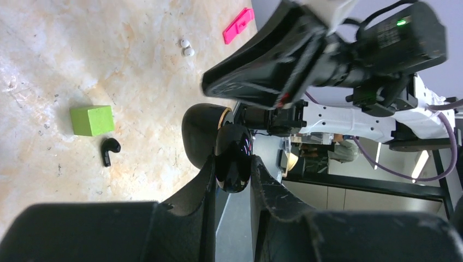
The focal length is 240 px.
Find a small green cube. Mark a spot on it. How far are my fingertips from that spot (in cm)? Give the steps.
Where the fingertips would meet: at (235, 161), depth ≈ 14.9 cm
Small green cube: at (92, 120), depth ≈ 21.3 cm
Ahead = object depth - fingertip depth = 21.3 - 14.9 = 6.4 cm
Right of the fingertips ≈ -13.0 cm
Down from the fingertips ≈ -2.9 cm
Distance = sqrt(ahead^2 + right^2 + down^2) = sqrt(6.4^2 + (-13.0)^2 + (-2.9)^2) = 14.8 cm
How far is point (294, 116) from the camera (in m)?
0.52
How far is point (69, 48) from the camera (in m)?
0.21
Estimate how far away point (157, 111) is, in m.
0.33
